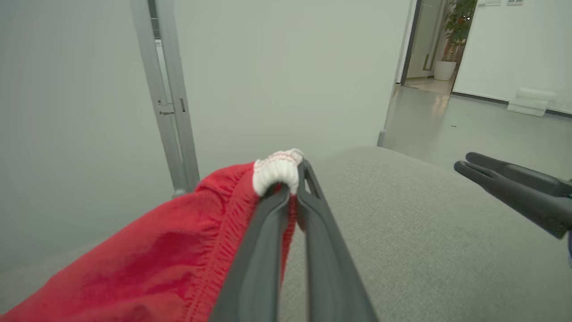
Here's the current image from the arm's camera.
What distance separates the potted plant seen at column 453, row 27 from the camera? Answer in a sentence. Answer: Measured from the camera, the potted plant seen at column 453, row 27 is 344.0 centimeters away.
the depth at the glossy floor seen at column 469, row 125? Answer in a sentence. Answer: The z-distance from the camera to the glossy floor seen at column 469, row 125 is 257.2 centimeters.
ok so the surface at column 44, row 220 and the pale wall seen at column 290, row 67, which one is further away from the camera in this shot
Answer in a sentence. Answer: Between the surface at column 44, row 220 and the pale wall seen at column 290, row 67, the more distant from the lens is the pale wall seen at column 290, row 67.
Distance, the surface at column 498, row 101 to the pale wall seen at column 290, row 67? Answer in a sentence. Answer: The surface at column 498, row 101 and the pale wall seen at column 290, row 67 are 415.6 centimeters apart.
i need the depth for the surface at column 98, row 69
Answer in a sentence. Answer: The surface at column 98, row 69 appears at a camera distance of 43.6 centimeters.
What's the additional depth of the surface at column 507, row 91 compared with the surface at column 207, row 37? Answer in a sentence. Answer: The distance from the camera to the surface at column 507, row 91 exceeds that to the surface at column 207, row 37 by 255.9 centimeters.
